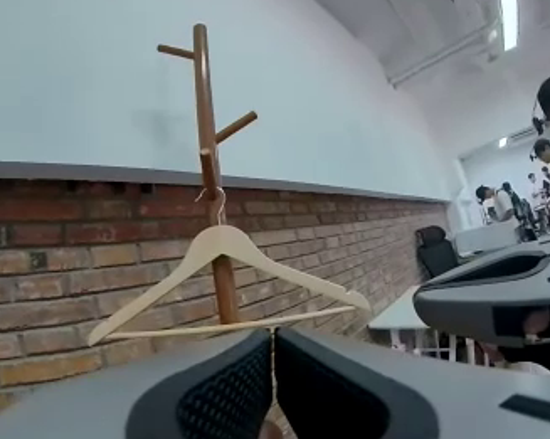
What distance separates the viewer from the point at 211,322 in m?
0.667

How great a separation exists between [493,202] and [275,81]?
4710 millimetres

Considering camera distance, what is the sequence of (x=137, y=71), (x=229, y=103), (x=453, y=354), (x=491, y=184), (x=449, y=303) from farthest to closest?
(x=491, y=184) > (x=453, y=354) > (x=229, y=103) > (x=137, y=71) > (x=449, y=303)

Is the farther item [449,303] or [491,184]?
[491,184]

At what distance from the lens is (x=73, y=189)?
500 mm

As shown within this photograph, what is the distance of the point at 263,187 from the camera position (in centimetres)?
83.7

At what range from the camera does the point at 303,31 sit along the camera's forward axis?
4.275ft

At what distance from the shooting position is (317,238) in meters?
1.087

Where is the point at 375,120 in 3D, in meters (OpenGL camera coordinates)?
(0.734, 0.713, -1.698)

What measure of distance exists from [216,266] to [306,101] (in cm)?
93.2

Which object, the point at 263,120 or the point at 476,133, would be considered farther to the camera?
the point at 476,133

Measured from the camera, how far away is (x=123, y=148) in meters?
0.476

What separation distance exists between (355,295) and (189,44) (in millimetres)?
818

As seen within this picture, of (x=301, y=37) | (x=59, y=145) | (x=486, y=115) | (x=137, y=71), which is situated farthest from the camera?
(x=486, y=115)

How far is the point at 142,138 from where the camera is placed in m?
0.509

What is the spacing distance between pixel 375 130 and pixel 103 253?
170.9cm

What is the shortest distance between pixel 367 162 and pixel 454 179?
11.560 feet

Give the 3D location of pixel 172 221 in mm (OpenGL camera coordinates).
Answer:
(-282, -6, -666)

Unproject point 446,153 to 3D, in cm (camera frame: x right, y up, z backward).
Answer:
(310.0, 115.8, -402.7)

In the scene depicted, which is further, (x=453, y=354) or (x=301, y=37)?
(x=301, y=37)

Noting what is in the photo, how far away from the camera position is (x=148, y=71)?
1.805 feet

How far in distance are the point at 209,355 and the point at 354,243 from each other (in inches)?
50.76

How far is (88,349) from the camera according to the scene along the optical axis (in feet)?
1.465
